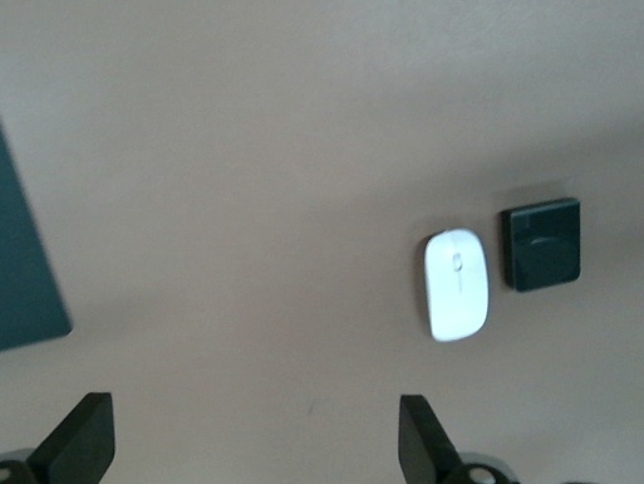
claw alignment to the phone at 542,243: right 10.1in and up 1.1in
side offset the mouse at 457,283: right 6.7in
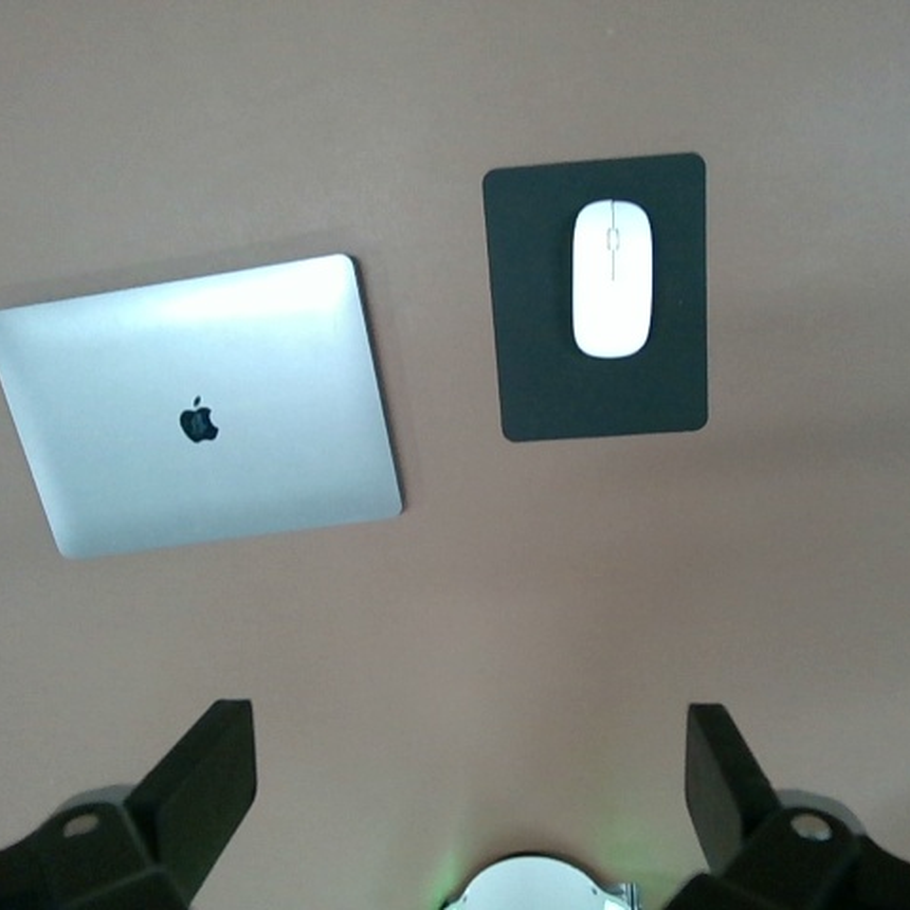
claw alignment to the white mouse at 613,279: right 3.2in and up 6.4in
